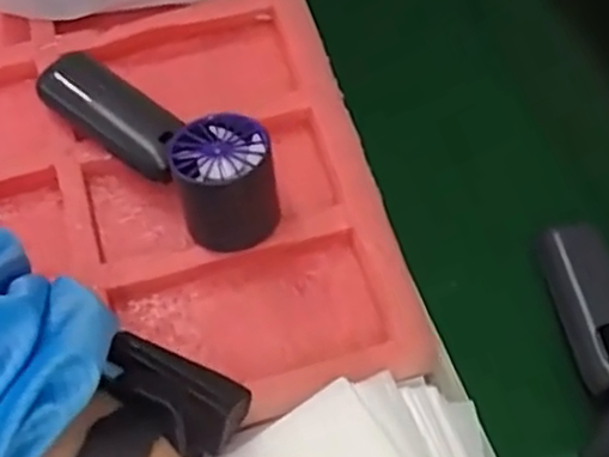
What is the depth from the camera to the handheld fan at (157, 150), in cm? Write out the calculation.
Opposite edges: (64, 54), (268, 239)
True size parallel to the image plane ≈ 15.6 cm
Apparent size = sqrt((268 - 64)^2 + (239 - 54)^2) = 275 px
Focal length ≈ 830 px
Depth = focal length * true size / apparent size = 830 * 15.6 / 275 = 47.1 cm
